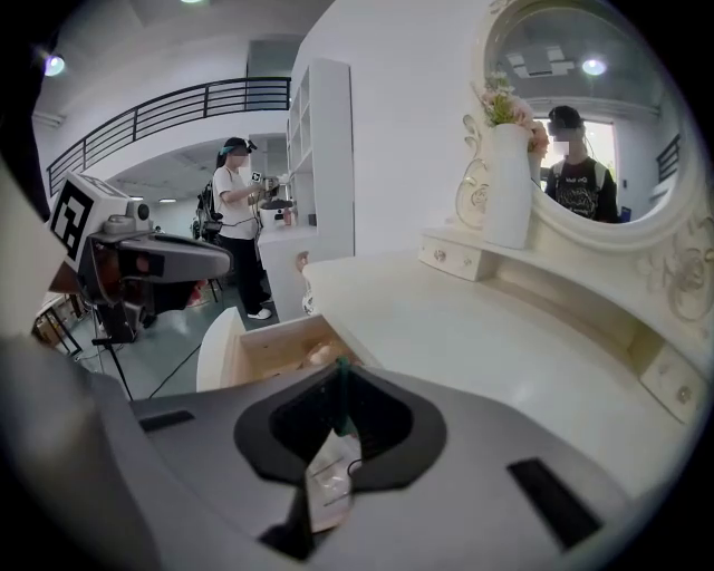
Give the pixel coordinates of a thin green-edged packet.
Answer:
(328, 474)

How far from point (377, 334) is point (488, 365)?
0.137m

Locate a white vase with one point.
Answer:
(509, 184)

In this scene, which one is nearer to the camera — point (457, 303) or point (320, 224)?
point (457, 303)

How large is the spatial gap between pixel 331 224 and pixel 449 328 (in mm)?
941

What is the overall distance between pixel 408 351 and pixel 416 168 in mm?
618

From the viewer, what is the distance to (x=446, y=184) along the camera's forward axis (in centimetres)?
42.2

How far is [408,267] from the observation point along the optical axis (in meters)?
0.417

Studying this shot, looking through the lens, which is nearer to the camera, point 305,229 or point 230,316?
point 230,316

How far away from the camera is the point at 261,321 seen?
1.483 m

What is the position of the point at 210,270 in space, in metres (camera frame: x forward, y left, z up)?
(0.132, 0.131, 0.013)

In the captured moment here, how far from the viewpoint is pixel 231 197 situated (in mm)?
1076

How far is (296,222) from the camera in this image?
161.8 centimetres

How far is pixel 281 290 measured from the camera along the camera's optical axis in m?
1.045

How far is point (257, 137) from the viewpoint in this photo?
2183mm

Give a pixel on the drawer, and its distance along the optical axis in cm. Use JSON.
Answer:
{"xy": [268, 346], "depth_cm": 31.3}

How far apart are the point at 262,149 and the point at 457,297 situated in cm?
384.0

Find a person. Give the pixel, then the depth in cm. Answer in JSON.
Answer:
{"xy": [237, 212], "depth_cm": 119.7}

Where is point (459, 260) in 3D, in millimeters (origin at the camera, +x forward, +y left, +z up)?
(337, -245, 53)

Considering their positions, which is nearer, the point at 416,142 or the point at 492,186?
the point at 492,186

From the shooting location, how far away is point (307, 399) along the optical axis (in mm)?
69
